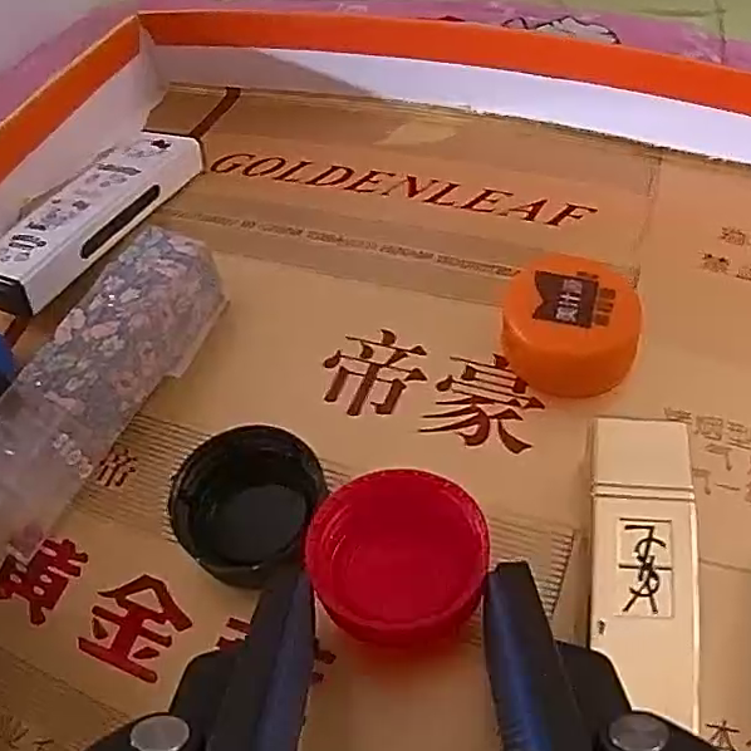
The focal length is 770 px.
If I drag the round red plastic cap seen at (397,545) straight away from the orange round cap seen at (567,320), which way does it move in the image, right or left?
Options: left | right
-> left
If something were placed exactly halfway between the upturned black plastic cap seen at (244,501) and the orange round cap seen at (567,320), would it appear to the right of the upturned black plastic cap seen at (244,501)?
Options: no | yes
-> yes
Dragging the gold-and-white rectangular lighter case seen at (644,545) to the left in the image: toward the centre or away from the centre?
Options: toward the centre | away from the centre
-> toward the centre
If this image were projected onto a thin translucent screen, which side of the round red plastic cap seen at (397,545) would the upturned black plastic cap seen at (244,501) seem to be on, right or left, to someone standing behind the screen?
Options: left | right
-> right
